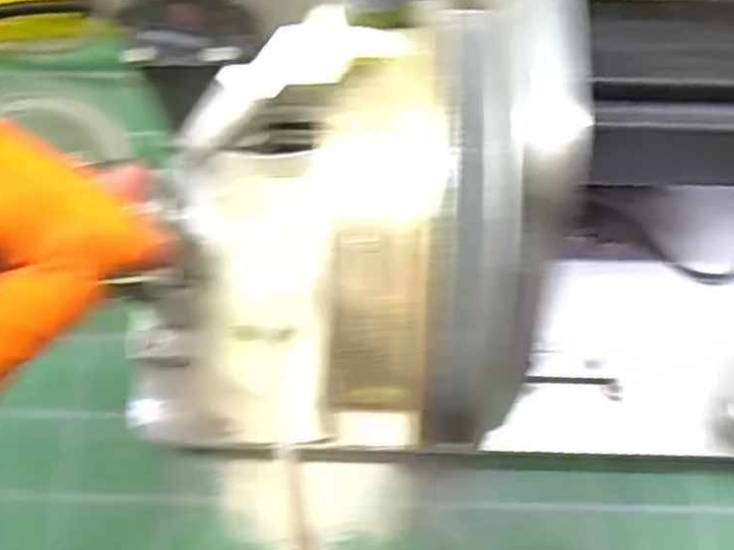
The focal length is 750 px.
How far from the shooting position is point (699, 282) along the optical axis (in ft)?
1.10

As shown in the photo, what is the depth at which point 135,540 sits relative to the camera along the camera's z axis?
32.1 centimetres

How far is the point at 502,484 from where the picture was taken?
0.33 m

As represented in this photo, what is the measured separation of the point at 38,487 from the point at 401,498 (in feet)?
0.53

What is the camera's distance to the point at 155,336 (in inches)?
12.93

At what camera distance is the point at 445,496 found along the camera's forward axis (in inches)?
12.76

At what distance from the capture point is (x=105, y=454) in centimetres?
33.7

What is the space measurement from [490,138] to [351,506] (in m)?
0.21

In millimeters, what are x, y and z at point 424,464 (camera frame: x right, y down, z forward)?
(26, 86, 329)

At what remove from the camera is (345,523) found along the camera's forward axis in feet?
1.05

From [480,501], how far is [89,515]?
174mm

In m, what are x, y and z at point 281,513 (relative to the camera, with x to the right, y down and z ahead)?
(-0.038, 0.105, 0.321)

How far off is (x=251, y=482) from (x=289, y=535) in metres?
0.03

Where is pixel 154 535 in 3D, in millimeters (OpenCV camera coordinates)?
(-93, 115, 321)

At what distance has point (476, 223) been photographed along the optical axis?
154mm

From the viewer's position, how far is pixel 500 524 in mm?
318
